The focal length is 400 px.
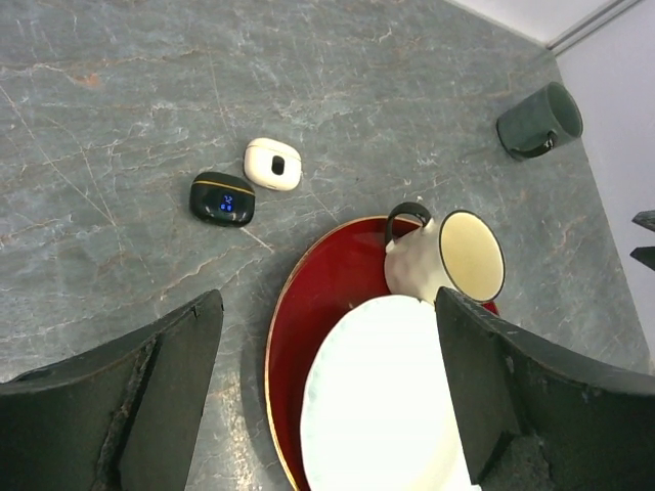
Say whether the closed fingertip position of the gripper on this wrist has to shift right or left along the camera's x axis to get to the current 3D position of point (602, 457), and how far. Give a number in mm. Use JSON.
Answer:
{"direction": "right", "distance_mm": 42}

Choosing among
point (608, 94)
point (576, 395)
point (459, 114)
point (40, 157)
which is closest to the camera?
point (576, 395)

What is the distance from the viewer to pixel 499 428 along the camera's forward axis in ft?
0.30

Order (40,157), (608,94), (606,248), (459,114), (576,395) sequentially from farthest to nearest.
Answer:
(608,94) → (606,248) → (459,114) → (40,157) → (576,395)

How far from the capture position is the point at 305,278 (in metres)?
0.36

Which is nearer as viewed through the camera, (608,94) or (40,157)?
(40,157)

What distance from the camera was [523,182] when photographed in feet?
2.05

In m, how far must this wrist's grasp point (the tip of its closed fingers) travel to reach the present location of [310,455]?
0.19

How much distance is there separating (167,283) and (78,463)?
254 millimetres

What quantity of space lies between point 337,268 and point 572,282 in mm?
443

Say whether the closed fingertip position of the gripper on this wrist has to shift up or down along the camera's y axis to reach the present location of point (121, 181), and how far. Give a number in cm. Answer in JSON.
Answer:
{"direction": "up", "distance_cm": 6.9}

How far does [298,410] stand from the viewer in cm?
32.4

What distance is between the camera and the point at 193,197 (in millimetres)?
318

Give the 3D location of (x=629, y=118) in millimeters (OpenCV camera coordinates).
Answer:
(563, -245, 751)

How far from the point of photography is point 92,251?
28.4 centimetres

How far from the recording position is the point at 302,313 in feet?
1.16

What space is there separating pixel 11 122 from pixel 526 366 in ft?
1.15

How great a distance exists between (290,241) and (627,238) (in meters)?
0.70

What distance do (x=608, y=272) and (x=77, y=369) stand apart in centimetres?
82.1

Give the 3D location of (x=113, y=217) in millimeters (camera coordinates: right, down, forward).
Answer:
(-165, -22, 297)

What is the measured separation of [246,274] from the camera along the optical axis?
342mm

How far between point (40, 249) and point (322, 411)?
230 millimetres

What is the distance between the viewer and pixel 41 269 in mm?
266

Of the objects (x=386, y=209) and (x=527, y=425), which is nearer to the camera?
(x=527, y=425)

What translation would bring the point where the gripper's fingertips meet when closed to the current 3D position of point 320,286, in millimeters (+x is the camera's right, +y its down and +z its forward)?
(-10, 18, 223)

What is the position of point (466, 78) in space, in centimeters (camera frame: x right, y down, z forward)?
(20.5, -26.1, 61.4)

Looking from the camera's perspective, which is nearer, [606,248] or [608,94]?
[606,248]
